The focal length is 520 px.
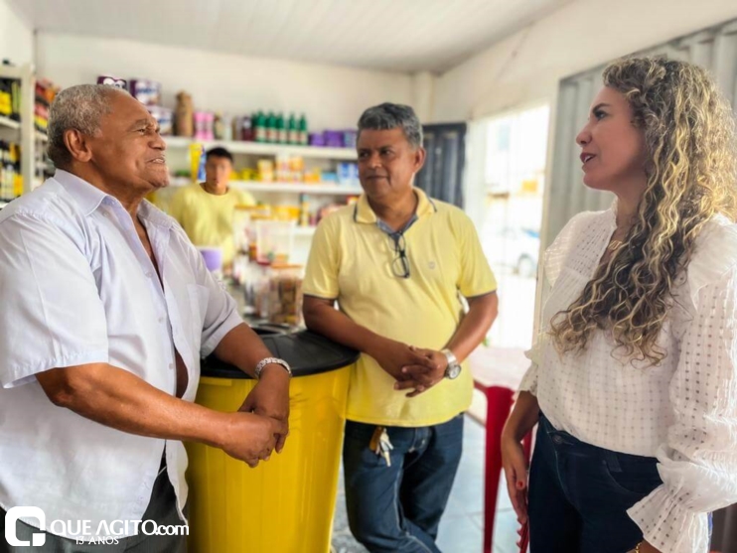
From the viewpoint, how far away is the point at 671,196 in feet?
2.79

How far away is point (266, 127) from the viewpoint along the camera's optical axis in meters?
4.39

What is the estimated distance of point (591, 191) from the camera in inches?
108

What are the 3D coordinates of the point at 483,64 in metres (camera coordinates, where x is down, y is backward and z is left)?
(-1.64, -4.04, -0.88)

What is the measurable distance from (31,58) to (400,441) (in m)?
3.99

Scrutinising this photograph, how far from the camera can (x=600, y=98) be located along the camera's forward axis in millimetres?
944

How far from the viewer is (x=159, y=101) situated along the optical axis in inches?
164

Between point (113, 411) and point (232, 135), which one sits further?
point (232, 135)

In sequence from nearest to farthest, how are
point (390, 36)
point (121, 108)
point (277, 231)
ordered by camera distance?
1. point (121, 108)
2. point (277, 231)
3. point (390, 36)

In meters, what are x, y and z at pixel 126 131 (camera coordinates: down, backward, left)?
(-0.28, -0.99, 0.46)

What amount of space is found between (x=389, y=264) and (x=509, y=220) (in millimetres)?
1526

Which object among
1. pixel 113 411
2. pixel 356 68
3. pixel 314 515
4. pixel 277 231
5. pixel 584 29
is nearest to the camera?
pixel 113 411

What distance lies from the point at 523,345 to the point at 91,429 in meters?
1.03

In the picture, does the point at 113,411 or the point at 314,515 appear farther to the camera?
the point at 314,515

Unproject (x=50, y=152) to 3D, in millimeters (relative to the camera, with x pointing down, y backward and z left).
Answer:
(-235, -993, 603)

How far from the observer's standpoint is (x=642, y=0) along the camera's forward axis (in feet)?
7.69

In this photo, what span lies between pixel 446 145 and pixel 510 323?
2.68 metres

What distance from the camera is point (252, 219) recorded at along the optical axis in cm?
213

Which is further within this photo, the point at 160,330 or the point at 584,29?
the point at 584,29

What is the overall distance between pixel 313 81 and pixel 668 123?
4213 millimetres

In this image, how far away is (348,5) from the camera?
3.22 metres

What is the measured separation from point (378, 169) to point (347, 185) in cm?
324

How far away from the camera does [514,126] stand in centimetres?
372
